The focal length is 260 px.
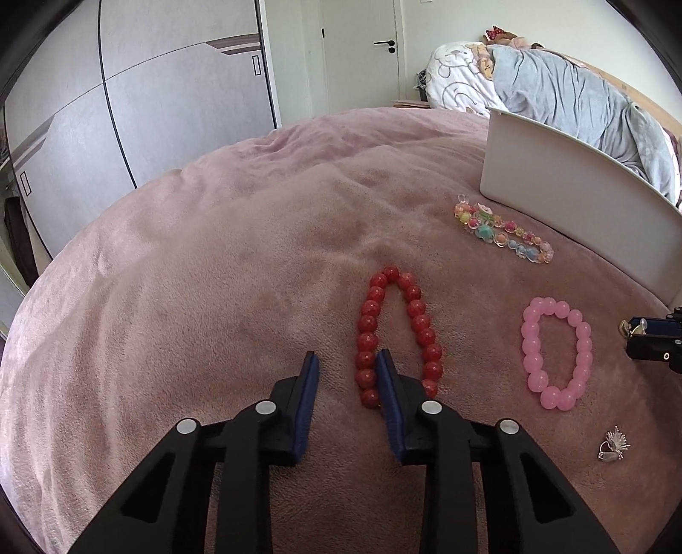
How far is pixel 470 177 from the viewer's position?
251 millimetres

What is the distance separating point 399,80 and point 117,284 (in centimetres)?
212.0

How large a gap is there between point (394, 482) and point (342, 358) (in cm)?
6.0

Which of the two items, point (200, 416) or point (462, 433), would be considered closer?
point (462, 433)

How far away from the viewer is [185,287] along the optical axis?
14.6 cm

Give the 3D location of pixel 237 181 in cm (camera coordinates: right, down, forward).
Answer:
(-11.7, -12.4, 25.6)

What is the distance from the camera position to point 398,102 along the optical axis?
1229mm

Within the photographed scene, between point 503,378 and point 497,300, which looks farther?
point 497,300

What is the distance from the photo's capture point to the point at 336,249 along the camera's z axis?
16.9cm

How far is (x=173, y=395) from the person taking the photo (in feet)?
0.318

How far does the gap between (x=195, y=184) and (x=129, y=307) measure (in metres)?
0.193

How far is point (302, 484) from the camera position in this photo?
7.7 cm

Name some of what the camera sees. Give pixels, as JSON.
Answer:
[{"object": "red bracelet", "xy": [399, 333]}]

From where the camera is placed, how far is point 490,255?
0.546ft

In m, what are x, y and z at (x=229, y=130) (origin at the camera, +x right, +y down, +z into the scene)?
(-0.634, -0.914, 1.168)

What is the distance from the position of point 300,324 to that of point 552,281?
0.178 m

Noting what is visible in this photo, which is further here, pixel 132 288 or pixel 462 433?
pixel 132 288

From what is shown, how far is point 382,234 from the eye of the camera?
0.180 meters
